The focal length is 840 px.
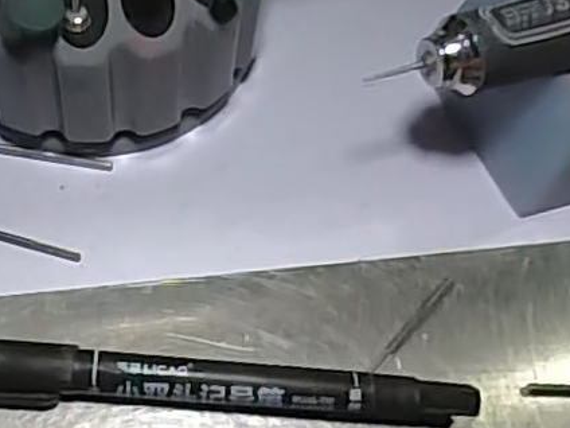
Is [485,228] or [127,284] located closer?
[127,284]

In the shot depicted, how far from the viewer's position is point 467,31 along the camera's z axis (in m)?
0.215

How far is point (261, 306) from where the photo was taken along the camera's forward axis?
0.223 m

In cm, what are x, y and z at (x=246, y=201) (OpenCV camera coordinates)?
(-1.1, -0.4, 23.9)

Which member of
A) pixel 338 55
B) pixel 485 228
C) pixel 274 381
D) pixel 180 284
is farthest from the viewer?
pixel 338 55

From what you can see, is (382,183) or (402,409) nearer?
(402,409)

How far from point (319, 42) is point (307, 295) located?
8.9 centimetres

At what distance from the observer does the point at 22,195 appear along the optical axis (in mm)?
228

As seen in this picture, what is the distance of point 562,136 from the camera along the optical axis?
23.3cm

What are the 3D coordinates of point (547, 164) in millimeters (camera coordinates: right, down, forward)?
(66, -13, 239)

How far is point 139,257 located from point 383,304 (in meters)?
0.064

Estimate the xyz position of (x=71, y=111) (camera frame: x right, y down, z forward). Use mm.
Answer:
(-57, -28, 221)

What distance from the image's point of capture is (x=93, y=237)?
22.5cm

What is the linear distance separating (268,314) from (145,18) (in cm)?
8.2

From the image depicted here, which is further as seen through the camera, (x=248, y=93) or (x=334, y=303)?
(x=248, y=93)

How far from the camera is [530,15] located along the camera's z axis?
0.714ft

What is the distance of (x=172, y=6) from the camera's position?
0.677 ft

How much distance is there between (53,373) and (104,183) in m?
0.063

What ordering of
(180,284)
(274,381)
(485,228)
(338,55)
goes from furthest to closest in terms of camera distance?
(338,55), (485,228), (180,284), (274,381)

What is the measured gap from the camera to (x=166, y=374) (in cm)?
19.7

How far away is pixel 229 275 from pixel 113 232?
3.3 centimetres

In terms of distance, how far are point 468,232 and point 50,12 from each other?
0.126m

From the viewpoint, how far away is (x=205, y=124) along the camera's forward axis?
25.1 centimetres
